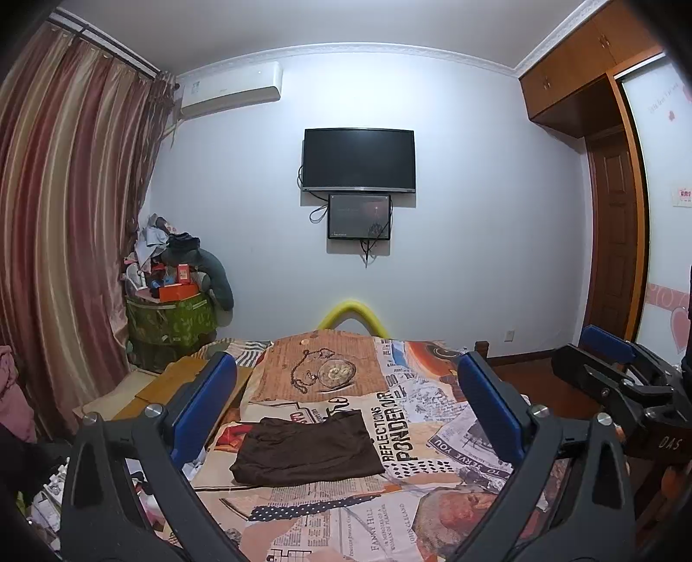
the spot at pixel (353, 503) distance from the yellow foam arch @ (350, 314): 1.5 m
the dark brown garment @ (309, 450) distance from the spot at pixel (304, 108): 2.0 m
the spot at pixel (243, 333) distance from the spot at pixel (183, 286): 0.6 m
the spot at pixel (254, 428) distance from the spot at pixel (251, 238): 1.5 m
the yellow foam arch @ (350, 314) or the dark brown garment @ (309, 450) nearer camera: the dark brown garment
